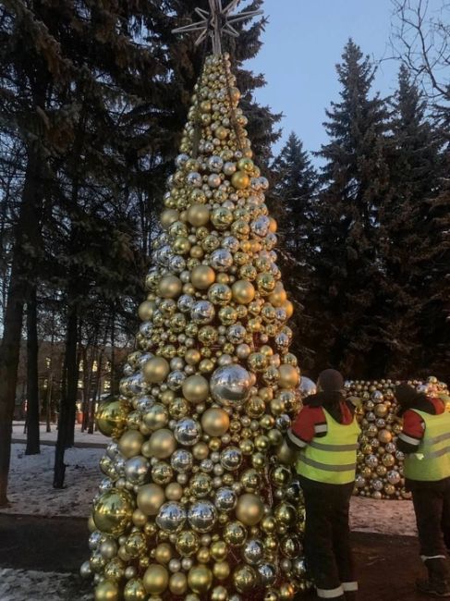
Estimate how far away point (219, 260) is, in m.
4.17
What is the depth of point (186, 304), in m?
4.13
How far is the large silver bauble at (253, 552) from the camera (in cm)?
373.2
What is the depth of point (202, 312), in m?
4.05
